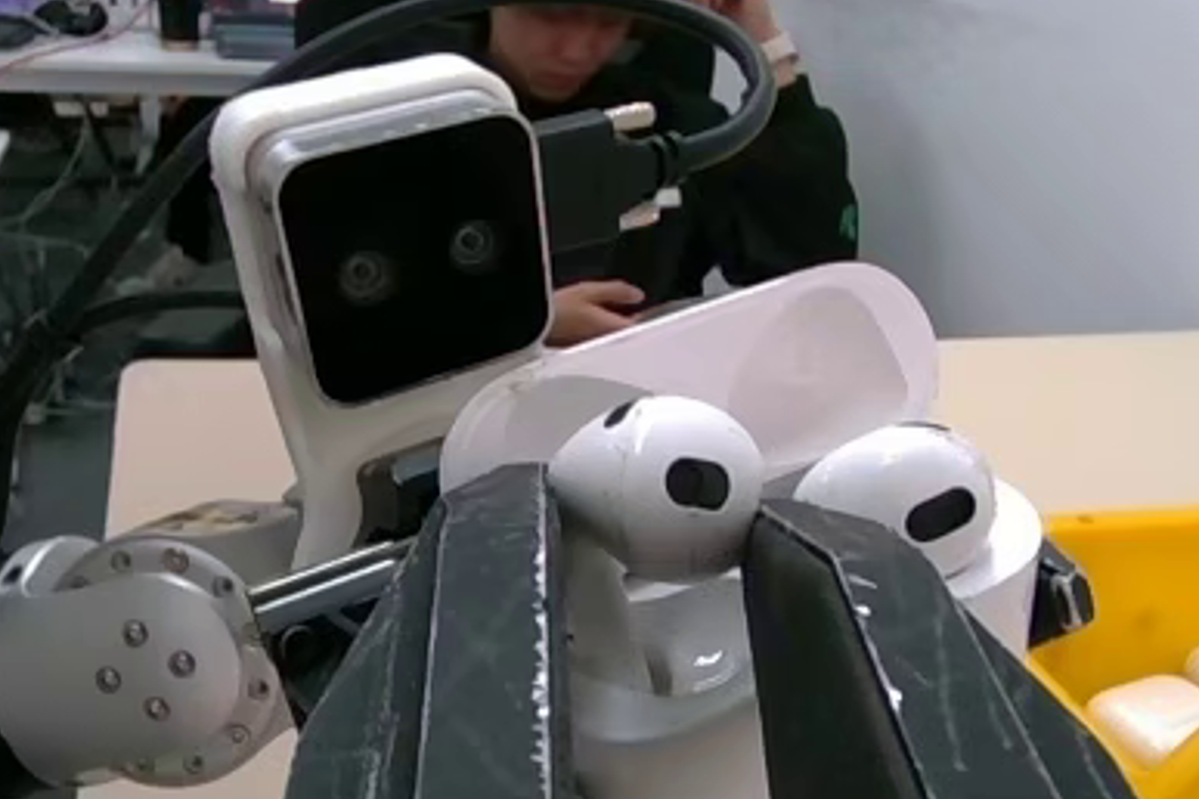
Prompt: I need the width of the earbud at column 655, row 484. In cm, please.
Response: 1.6

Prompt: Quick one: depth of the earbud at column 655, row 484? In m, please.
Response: 0.095

